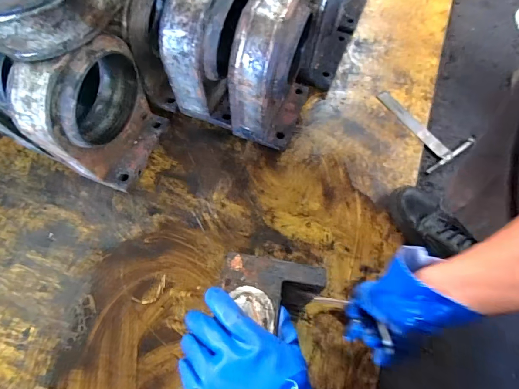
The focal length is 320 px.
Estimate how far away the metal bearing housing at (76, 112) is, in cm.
63.8
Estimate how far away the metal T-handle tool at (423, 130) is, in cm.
81.3
